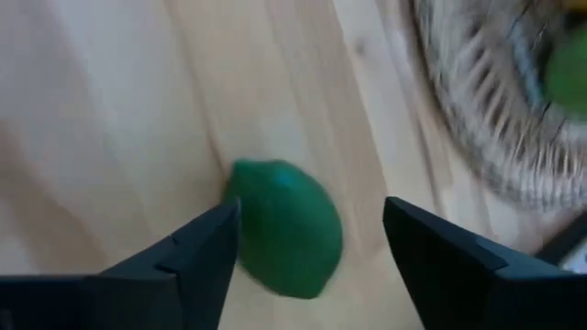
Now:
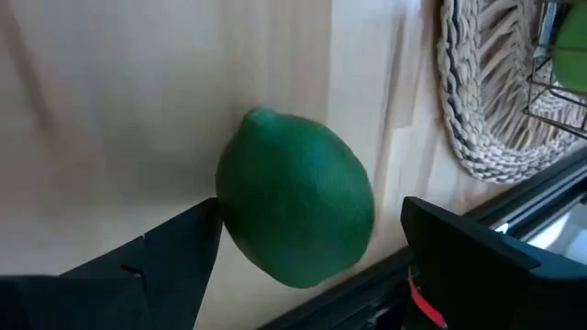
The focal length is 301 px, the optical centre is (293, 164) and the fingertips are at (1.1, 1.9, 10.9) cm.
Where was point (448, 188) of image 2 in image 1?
[513, 225]
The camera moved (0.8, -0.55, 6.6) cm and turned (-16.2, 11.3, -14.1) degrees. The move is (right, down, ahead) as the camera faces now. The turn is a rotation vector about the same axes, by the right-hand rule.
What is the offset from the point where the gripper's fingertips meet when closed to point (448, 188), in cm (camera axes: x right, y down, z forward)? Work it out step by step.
Same point in image 1: (513, 225)
Lens distortion: small
Corrected for the turn = (513, 225) rotated by (16.2, -11.3, 14.1) degrees = (419, 176)
Disparity in x = 419 - 448 = -29 px
Pixels from centre = 419 - 293 = 126 px
Depth = (focal length × move right - pixels from centre × move ahead) / disparity = (301 × 0.8 - 126 × 6.6) / (-29) = (240.8 - 831.6) / (-29) = -590.8 / (-29) = 20.4 cm
Right of the camera ≈ 10.7 cm
Down from the camera ≈ 1.6 cm
Offset = (right, down, depth) - fingertips = (10.7, 1.6, 20.4) - (1.1, 1.9, 10.9) = (9.6, -0.3, 9.5) cm
Is that point where the fingertips would close? no
